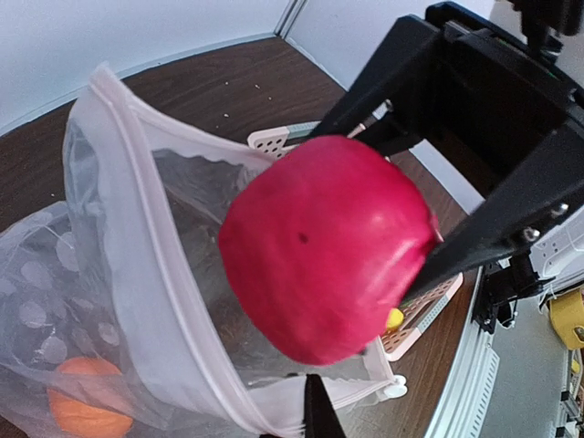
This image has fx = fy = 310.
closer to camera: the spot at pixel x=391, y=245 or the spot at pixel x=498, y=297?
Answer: spot at pixel x=391, y=245
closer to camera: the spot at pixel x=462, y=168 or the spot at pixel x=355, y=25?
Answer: spot at pixel x=462, y=168
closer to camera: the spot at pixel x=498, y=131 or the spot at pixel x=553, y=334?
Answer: spot at pixel x=498, y=131
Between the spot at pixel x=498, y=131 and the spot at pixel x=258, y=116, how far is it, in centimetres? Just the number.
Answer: 43.4
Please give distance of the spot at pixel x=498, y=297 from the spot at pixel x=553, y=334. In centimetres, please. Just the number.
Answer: 38.8
